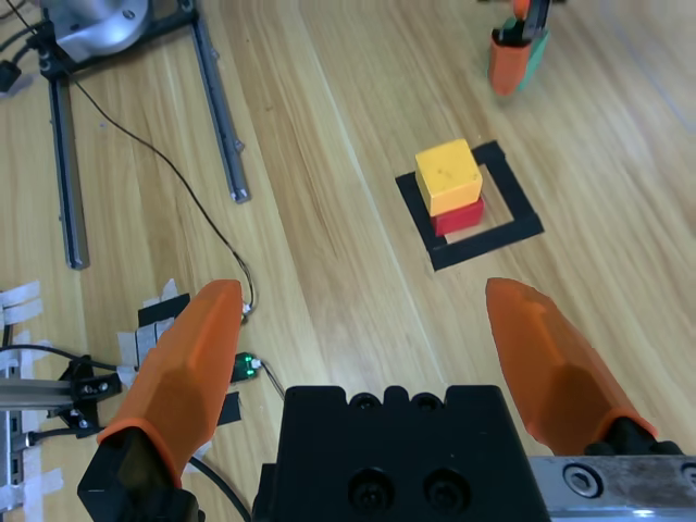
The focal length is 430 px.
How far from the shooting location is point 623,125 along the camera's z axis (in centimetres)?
38.6

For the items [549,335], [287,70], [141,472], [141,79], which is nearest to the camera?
[141,472]

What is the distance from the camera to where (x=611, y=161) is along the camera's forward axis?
0.378m

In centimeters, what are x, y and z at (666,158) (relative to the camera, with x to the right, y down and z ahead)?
(27.9, -9.8, 37.0)

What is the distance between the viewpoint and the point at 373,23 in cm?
47.4

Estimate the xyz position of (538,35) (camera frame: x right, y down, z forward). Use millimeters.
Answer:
(158, -195, 349)

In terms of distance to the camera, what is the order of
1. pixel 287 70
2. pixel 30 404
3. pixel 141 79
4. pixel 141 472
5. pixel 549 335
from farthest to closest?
pixel 141 79
pixel 287 70
pixel 30 404
pixel 549 335
pixel 141 472

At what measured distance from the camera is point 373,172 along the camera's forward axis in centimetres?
41.8

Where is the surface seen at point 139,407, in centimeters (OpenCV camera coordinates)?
(-4.2, 2.8, 8.6)

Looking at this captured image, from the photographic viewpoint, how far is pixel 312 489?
0.214 feet

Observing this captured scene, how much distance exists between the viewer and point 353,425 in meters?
0.075

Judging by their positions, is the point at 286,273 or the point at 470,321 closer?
the point at 470,321

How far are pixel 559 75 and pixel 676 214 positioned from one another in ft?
0.559

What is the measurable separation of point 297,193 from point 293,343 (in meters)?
0.149

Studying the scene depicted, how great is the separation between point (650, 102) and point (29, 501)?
2.210ft

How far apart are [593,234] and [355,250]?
0.679ft

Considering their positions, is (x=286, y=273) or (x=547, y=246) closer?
(x=547, y=246)

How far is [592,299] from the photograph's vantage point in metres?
0.347

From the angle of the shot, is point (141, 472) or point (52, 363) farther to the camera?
point (52, 363)

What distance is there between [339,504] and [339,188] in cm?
37.5

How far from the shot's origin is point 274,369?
379 millimetres

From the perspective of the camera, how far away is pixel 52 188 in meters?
0.486

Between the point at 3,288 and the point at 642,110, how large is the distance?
2.192 ft
